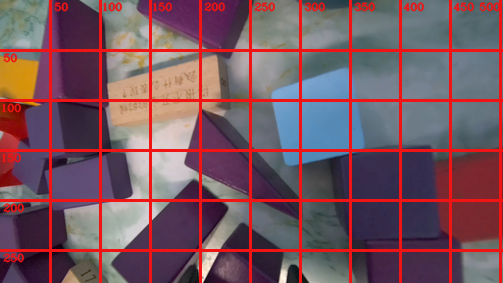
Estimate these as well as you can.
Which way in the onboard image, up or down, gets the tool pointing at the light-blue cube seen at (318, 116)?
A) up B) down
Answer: A) up
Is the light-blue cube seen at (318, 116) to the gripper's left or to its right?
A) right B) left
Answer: A) right
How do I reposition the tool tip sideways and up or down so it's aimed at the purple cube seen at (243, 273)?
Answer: Right 0.1 in / up 0.2 in.
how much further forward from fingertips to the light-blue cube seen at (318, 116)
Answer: 0.7 in.
